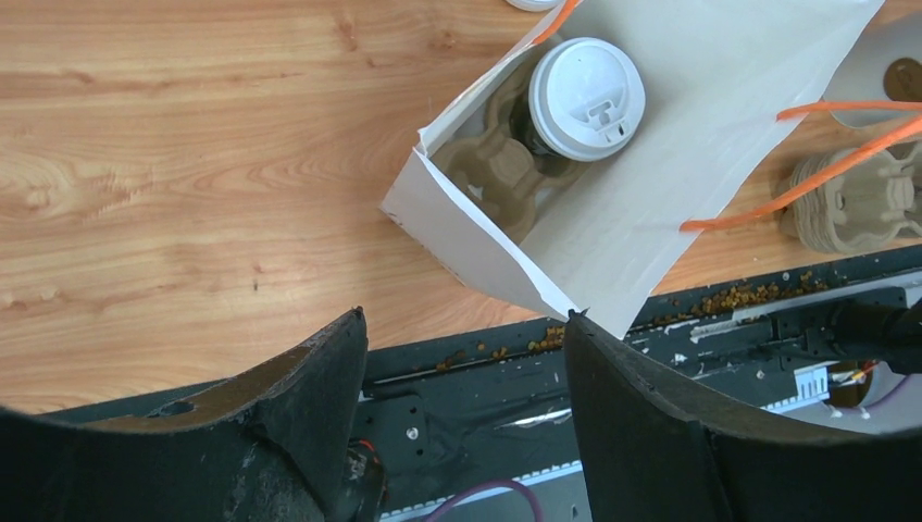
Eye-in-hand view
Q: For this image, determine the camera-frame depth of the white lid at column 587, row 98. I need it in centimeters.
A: Estimated at 33.9 centimeters.
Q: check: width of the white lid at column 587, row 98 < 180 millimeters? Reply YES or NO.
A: YES
